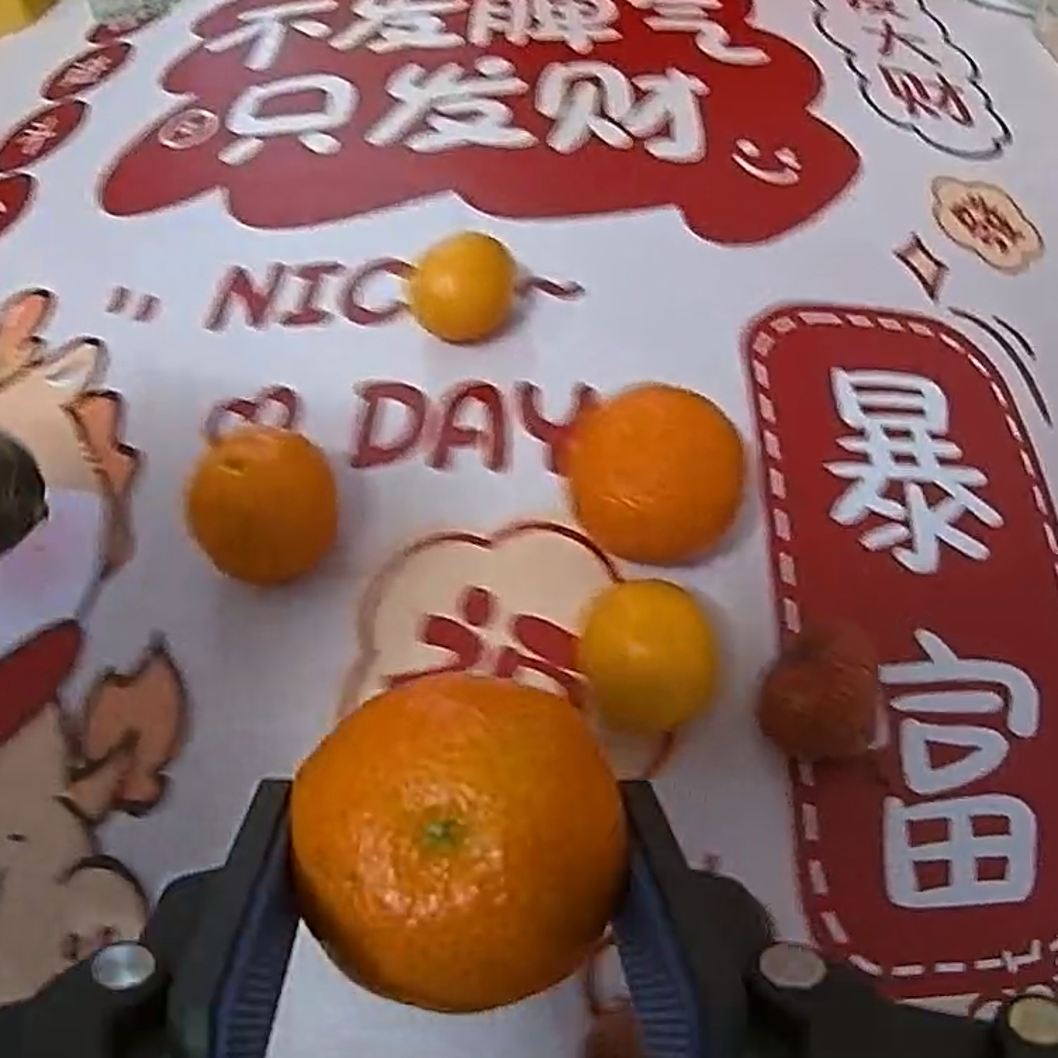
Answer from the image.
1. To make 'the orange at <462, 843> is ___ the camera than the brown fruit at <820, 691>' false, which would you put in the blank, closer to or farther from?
Farther from.
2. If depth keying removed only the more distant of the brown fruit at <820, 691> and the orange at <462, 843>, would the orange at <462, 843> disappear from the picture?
No.
